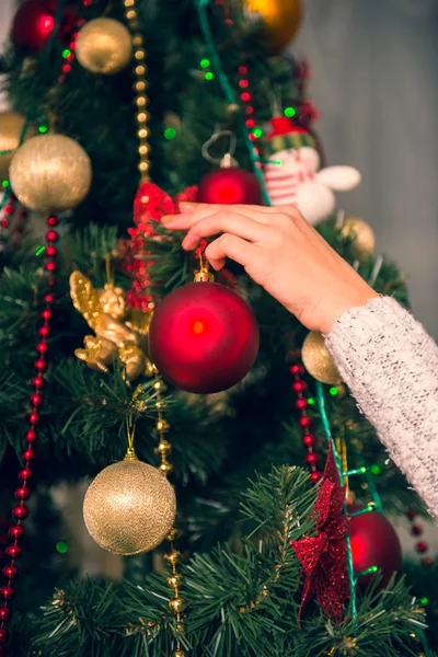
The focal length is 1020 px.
Operator: For a two-finger grasp, how wide is the red christmas ball ornament at (204,337)?
Robot: 7.9 cm or so.
Operator: how far away is the red christmas ball ornament at (204,337) from the snowman ornament at (302,173)
Robot: I'd say 28.8 cm.
Operator: Estimate the small gold ball ornament at (129,507)'s real width, not how big it looks in the image.
Robot: About 6.8 cm.
Operator: Find the distance between the red christmas ball ornament at (204,337) and the camera.
Robot: Around 72.2 cm.
Operator: I need the actual distance from the red glitter star ornament at (325,548) to the small gold ball ornament at (129,507), not the on-screen one.
Robot: Around 14.5 cm, point to point.
